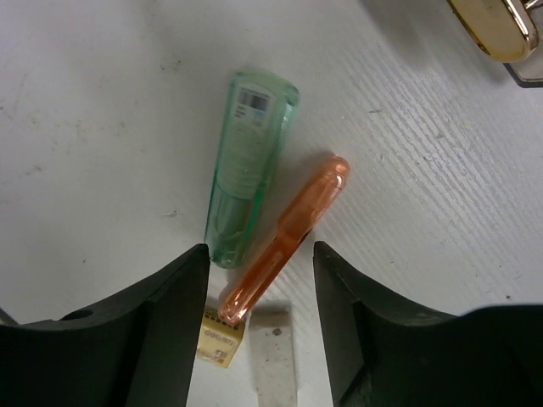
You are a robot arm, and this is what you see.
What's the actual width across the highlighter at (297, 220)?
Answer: The estimated width of the highlighter at (297, 220) is 1.1 cm.
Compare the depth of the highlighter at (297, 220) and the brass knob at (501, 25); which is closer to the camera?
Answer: Between the highlighter at (297, 220) and the brass knob at (501, 25), the one more in the foreground is the brass knob.
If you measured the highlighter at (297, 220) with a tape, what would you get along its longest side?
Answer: The overall length of the highlighter at (297, 220) works out to 9.0 cm.
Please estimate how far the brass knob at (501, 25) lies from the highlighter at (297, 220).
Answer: The direct distance between the brass knob at (501, 25) and the highlighter at (297, 220) works out to 8.7 cm.
